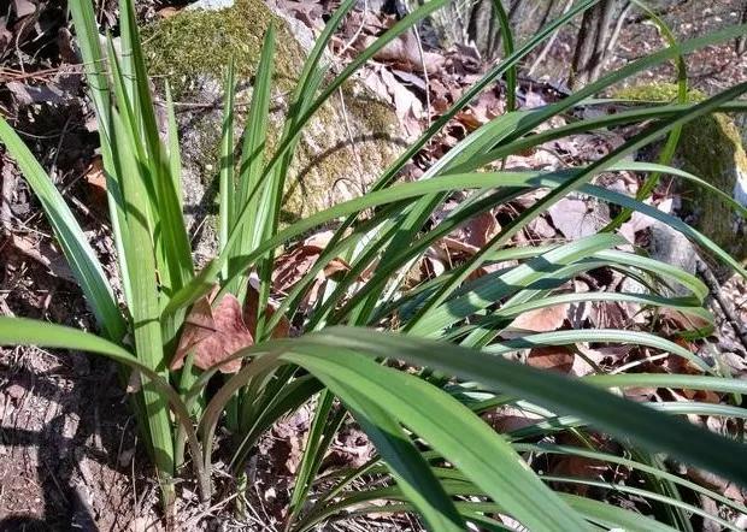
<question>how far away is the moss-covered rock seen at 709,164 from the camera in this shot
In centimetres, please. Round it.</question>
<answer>142 centimetres</answer>
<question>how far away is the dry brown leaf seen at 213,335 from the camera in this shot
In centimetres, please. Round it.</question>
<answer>83 centimetres</answer>
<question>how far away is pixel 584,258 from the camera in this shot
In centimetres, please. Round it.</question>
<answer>88 centimetres</answer>
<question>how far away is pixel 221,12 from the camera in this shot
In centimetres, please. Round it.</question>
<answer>110 centimetres</answer>
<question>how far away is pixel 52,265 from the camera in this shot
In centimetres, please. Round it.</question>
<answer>93 centimetres</answer>
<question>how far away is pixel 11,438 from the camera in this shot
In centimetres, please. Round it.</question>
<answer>87 centimetres</answer>
